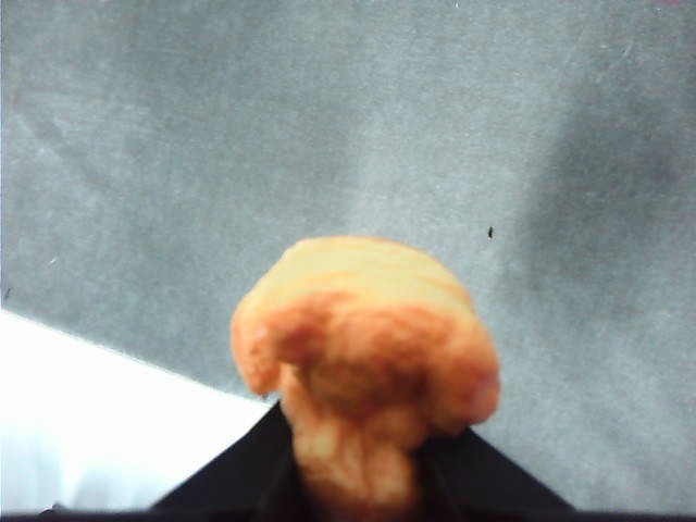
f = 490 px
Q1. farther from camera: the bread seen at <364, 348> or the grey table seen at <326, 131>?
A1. the grey table

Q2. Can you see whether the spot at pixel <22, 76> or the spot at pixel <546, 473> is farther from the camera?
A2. the spot at pixel <22, 76>

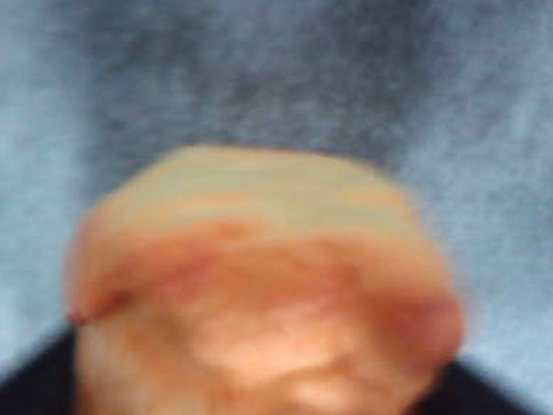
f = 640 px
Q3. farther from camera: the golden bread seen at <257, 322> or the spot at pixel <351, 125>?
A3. the spot at pixel <351, 125>

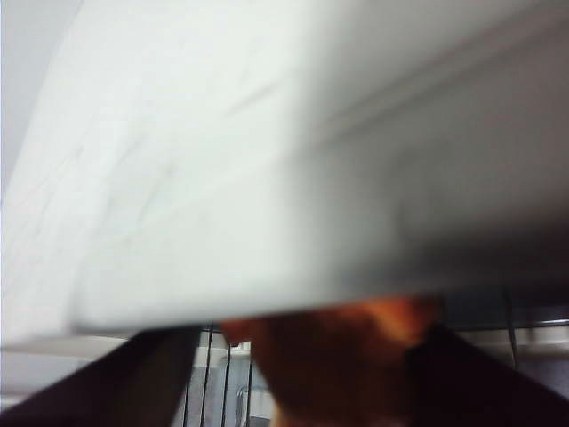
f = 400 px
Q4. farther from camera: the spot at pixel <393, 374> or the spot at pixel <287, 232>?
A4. the spot at pixel <393, 374>

